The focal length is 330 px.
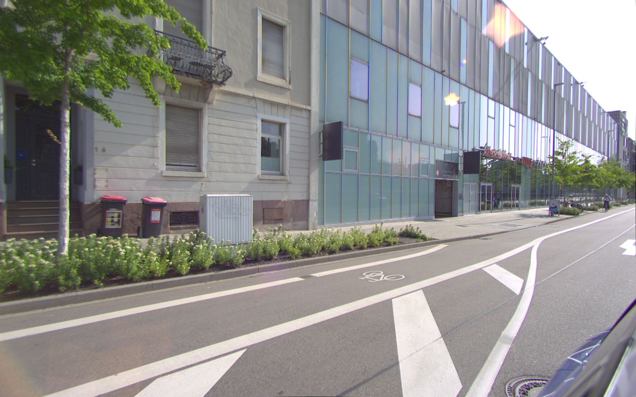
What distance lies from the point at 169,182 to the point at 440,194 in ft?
66.3

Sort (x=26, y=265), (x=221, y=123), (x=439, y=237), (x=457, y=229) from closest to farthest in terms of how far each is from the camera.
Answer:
(x=26, y=265), (x=221, y=123), (x=439, y=237), (x=457, y=229)

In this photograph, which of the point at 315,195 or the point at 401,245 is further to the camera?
the point at 315,195

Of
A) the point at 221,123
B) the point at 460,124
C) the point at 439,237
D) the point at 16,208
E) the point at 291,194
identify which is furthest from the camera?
the point at 460,124

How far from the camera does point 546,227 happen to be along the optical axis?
17635mm

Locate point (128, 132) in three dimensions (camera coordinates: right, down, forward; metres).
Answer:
(-5.22, -1.70, 9.26)

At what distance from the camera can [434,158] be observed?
2070 centimetres

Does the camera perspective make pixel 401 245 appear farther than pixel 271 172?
No

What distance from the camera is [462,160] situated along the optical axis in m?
23.3

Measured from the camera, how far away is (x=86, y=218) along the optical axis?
861cm

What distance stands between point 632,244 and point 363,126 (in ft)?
35.4

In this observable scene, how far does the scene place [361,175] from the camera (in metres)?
16.2

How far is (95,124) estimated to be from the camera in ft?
28.6

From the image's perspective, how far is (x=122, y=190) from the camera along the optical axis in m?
9.20

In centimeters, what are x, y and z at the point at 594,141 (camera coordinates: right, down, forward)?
(4739, -870, 5552)

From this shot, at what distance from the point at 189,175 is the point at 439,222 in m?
13.4

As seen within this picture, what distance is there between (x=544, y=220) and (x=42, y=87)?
82.7ft

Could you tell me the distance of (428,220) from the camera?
732 inches

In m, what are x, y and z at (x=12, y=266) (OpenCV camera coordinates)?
(-4.28, 0.98, 4.68)

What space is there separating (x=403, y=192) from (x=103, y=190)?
1444cm

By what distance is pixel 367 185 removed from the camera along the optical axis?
16.5 metres

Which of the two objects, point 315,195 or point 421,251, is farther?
point 315,195

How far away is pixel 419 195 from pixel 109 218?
16.1 metres
